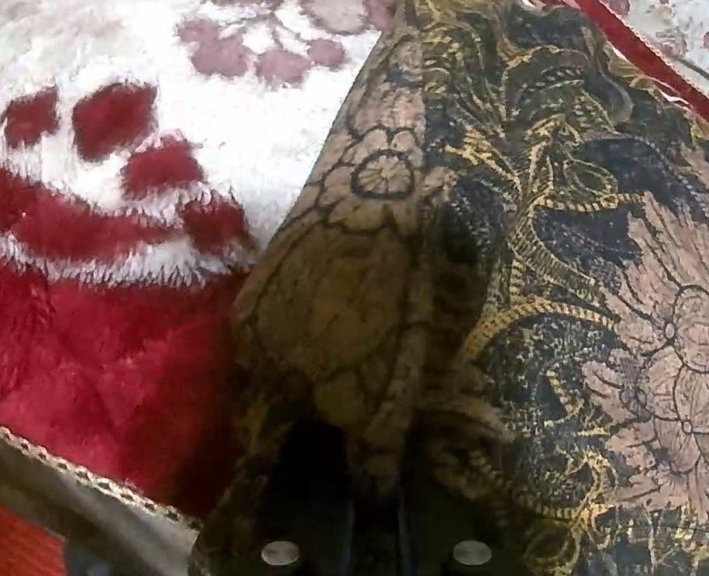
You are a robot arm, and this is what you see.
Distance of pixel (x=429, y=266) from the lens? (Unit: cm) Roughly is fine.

13 cm

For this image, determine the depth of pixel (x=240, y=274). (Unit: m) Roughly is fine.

0.14 m

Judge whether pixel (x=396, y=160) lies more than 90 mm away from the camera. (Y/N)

Y

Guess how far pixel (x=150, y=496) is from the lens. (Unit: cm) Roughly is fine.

13 cm

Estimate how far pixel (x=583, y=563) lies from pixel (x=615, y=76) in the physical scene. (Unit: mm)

191 mm

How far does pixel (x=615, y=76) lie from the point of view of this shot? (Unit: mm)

170 mm

